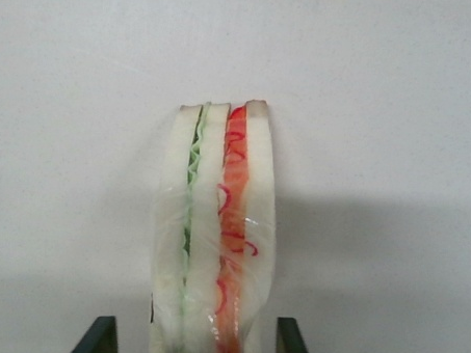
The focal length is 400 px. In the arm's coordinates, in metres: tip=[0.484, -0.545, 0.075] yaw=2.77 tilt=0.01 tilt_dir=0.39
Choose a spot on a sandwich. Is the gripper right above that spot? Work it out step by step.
Sandwich: at (213, 272)
Where the gripper would land: (198, 332)
Gap right in the image ≈ 0.007 m
Gap up in the image ≈ 0.027 m
Image right, in the arm's axes = (cos(yaw), sin(yaw)) = (cos(2.77), sin(2.77)) = (-0.932, 0.363)
Image up, in the arm's axes = (-sin(yaw), cos(yaw)) = (-0.363, -0.932)
Move = gap right × image right + gap up × image up = 0.007 × (-0.932, 0.363) + 0.027 × (-0.363, -0.932) = (-0.016, -0.023) m
Target = tip + move = (0.484, -0.545) + (-0.016, -0.023) = (0.468, -0.568) m
Distance to move = √((-0.016)² + (-0.023)²) = 0.028 m
Lined up (within 0.02 m)? 0.028 ≥ 0.02, so no
